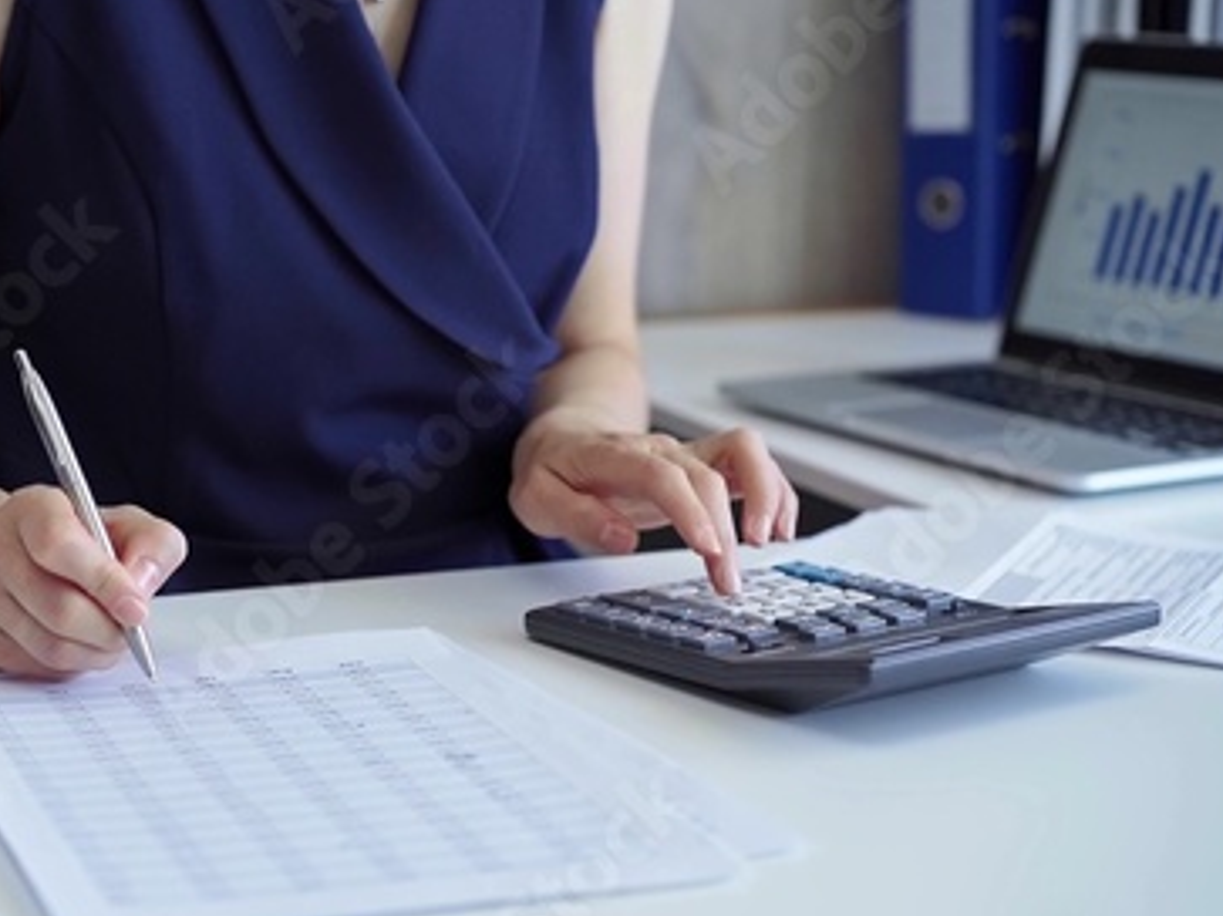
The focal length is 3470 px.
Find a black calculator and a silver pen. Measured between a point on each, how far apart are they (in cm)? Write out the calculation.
Black calculator: at (823, 631), depth ~ 117.8 cm
Silver pen: at (75, 486), depth ~ 116.8 cm
Gap across the image ~ 25.8 cm
Depth gap = 117.8 - 116.8 = 1.0 cm
Straight-line distance = sqrt(gap across the image**2 + depth gap**2) = sqrt(25.8**2 + 1.0**2) = 25.8 cm
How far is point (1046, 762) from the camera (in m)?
1.124
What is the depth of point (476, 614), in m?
1.288
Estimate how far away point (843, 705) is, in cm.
116.8
